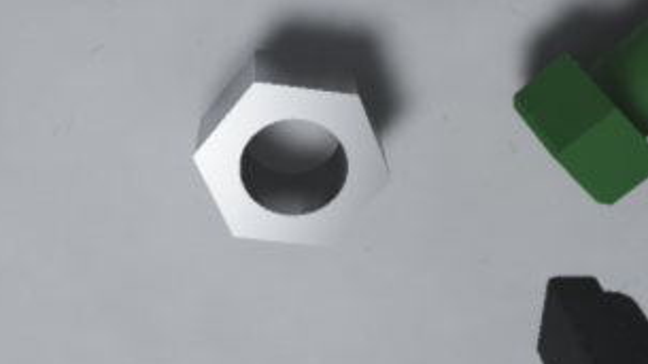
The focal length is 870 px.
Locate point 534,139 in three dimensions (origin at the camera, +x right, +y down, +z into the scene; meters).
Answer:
(0.051, -0.010, 0.216)

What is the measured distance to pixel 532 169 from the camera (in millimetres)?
220

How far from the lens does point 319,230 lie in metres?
0.201

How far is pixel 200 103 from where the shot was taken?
20.6cm

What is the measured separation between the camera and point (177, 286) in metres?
0.231

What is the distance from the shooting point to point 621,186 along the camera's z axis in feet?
0.613

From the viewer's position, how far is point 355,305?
23.7cm

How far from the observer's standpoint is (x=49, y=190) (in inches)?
8.46

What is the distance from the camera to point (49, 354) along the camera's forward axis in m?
0.239
